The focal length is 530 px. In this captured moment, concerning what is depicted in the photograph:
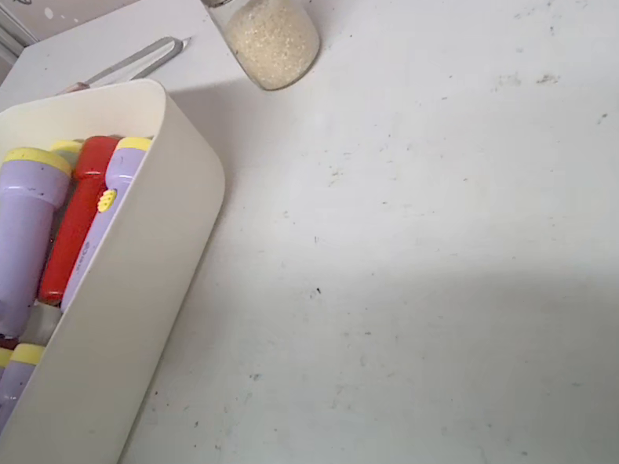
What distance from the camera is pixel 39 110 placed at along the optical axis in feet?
1.40

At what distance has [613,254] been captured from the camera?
0.22m

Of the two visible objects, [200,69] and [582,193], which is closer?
[582,193]

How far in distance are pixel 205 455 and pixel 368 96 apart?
224mm

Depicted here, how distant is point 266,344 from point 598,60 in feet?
0.75

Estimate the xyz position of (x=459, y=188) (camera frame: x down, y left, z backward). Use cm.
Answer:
(-2.2, -8.1, -27.7)

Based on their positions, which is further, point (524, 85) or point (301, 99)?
point (301, 99)

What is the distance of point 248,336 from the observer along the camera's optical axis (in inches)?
11.92

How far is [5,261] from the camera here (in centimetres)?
36.4

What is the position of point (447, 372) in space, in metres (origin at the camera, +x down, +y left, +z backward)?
(0.058, -0.062, -0.235)

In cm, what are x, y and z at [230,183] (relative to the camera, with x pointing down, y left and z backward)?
(-3.3, 5.5, -37.9)

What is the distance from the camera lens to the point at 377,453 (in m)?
0.23

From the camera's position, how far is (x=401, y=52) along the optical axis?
13.86 inches

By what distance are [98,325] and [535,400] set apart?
0.691 feet

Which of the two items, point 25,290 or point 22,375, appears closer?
point 22,375

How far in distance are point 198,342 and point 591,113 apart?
246 millimetres

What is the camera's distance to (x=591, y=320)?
0.21m

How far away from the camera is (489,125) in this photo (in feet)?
0.94

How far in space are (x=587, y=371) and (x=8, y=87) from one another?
0.76 meters

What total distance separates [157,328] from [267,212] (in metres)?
0.09

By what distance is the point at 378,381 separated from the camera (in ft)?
0.82

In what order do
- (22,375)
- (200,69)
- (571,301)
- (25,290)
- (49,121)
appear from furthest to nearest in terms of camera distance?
(200,69) > (49,121) > (25,290) > (22,375) > (571,301)

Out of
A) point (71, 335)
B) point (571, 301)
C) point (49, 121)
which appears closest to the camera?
point (571, 301)
